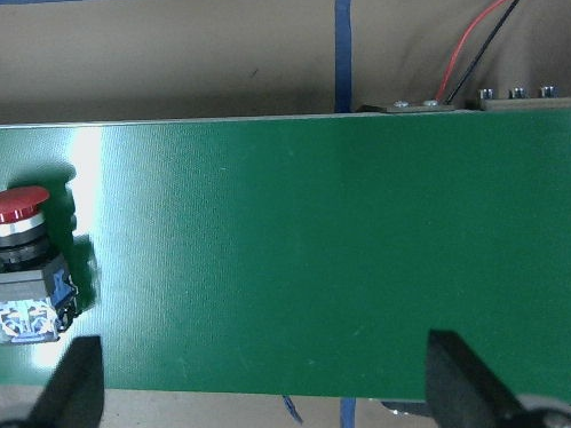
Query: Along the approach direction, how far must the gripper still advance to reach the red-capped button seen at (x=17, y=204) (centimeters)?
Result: 12 centimeters
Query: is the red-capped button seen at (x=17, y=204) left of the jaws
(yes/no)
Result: yes
